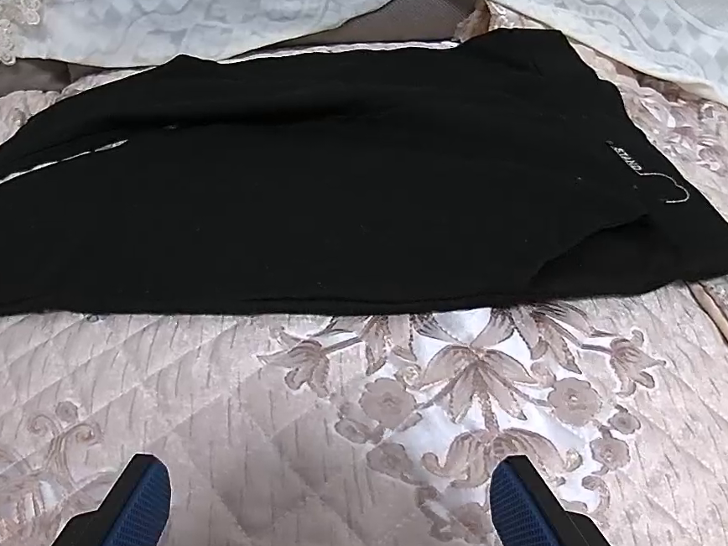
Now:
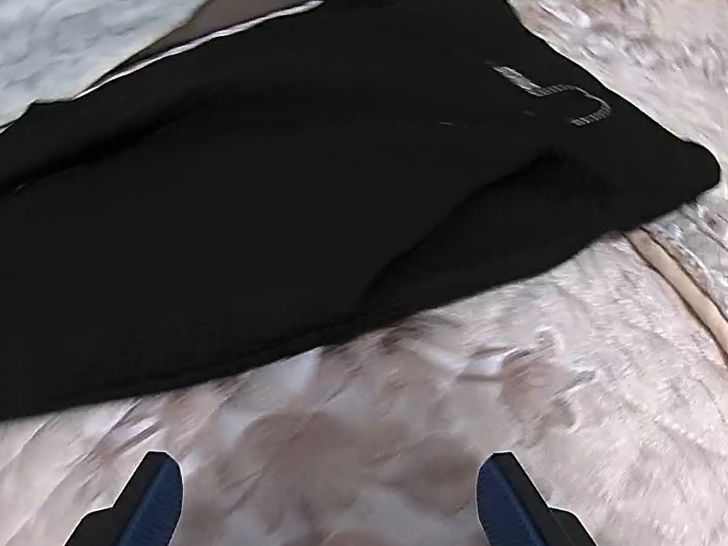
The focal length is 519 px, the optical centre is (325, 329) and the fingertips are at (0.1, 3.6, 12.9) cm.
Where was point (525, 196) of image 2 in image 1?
[623, 244]
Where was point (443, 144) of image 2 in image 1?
[576, 192]
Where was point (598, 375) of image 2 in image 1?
[668, 363]
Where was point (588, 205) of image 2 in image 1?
[666, 260]
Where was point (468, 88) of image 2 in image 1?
[589, 156]
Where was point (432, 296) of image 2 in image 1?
[565, 290]
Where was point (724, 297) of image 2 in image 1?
out of view
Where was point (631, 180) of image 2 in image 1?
[697, 250]
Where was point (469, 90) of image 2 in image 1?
[590, 158]
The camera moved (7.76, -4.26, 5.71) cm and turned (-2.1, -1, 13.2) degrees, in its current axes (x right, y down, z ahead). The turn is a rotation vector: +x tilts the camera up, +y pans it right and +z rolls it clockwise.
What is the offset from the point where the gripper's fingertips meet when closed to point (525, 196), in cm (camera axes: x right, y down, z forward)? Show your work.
In image 1: (623, 244)
Lens distortion: too large to triangulate
Depth ≈ 18.0 cm
Right of the camera ≈ 7.5 cm
Down from the camera ≈ -5.0 cm
Offset = (right, down, depth) − fingertips = (7.5, -5.0, 18.0) − (0.1, 3.6, 12.9) = (7.4, -8.6, 5.1) cm
Between the fingers? no
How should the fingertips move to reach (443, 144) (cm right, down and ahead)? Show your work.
In image 1: (576, 192)
Lens distortion: too large to triangulate
Depth ≈ 20.4 cm
Right of the camera ≈ 4.9 cm
Down from the camera ≈ -7.8 cm
Offset = (right, down, depth) − fingertips = (4.9, -7.8, 20.4) − (0.1, 3.6, 12.9) = (4.8, -11.4, 7.5) cm
Between the fingers? no
